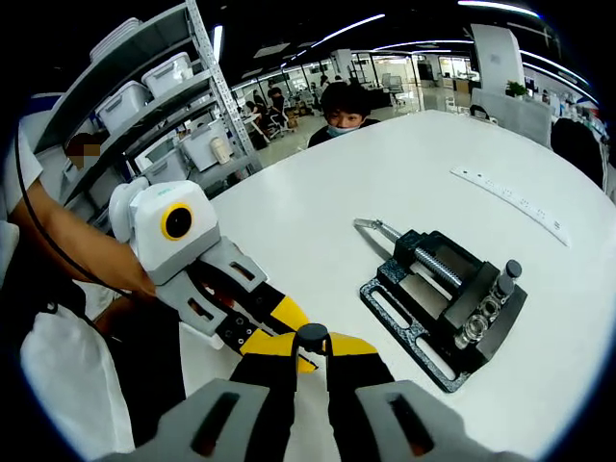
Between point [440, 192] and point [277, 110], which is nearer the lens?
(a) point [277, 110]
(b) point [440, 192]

b

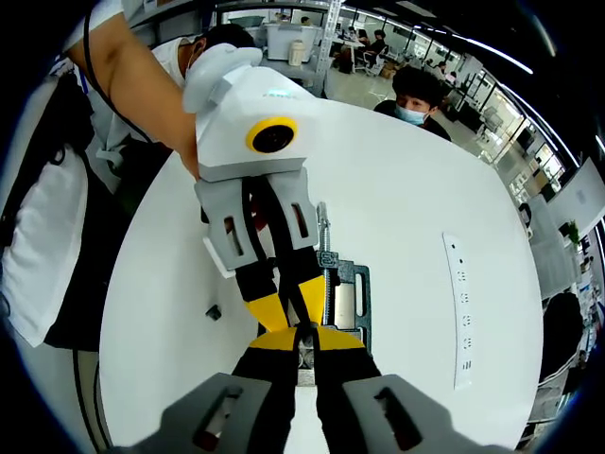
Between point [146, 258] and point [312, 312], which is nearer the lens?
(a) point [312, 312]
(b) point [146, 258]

a

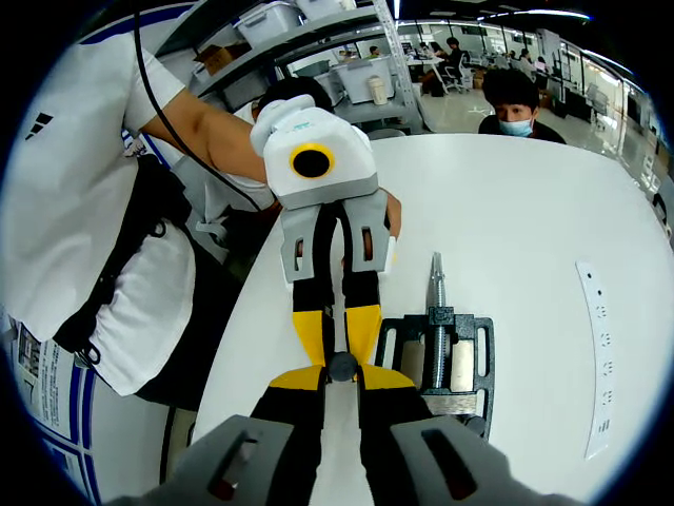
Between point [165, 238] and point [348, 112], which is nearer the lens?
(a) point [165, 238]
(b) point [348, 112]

a

